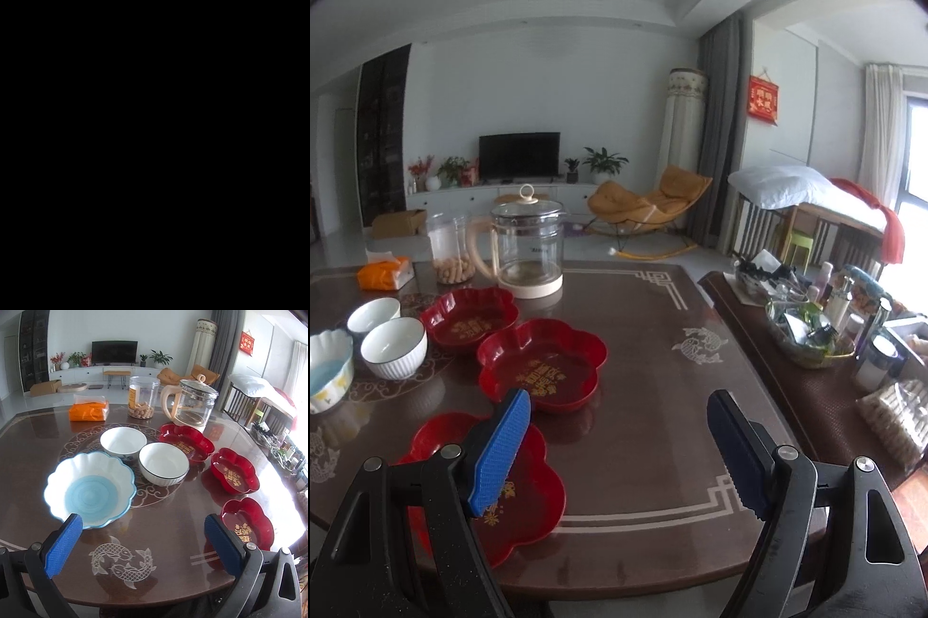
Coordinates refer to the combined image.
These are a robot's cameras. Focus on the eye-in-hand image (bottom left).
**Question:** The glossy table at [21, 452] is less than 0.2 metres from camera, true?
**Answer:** no

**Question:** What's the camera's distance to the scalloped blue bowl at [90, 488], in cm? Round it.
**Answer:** 29 centimetres

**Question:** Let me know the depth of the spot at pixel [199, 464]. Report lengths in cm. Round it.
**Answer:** 42 centimetres

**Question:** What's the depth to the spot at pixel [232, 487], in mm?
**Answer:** 324 millimetres

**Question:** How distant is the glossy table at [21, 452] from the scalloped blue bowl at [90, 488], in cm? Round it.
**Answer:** 31 centimetres

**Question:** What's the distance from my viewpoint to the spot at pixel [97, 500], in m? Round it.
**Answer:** 0.27 metres

